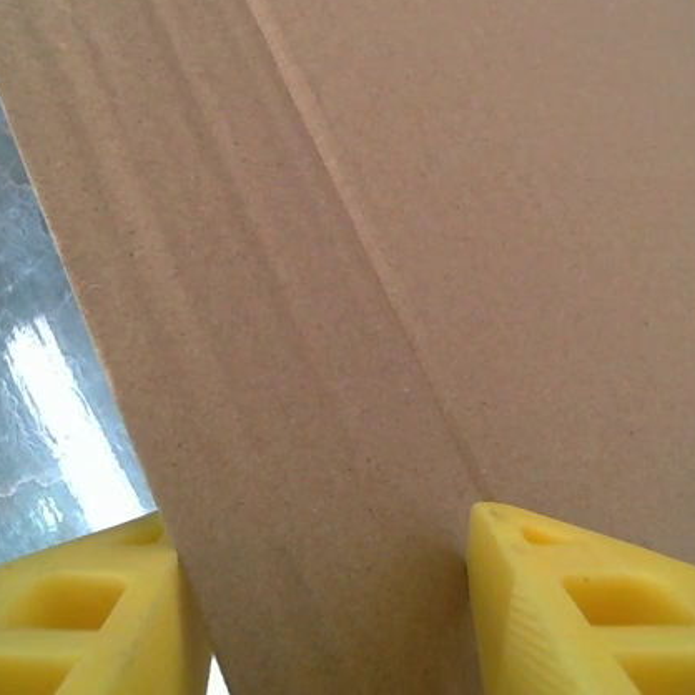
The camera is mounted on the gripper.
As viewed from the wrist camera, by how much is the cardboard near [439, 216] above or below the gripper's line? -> Just 0.030 m up.
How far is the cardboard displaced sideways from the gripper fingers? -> Roughly 0.018 m to the right.
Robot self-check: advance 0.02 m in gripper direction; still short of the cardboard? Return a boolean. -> true
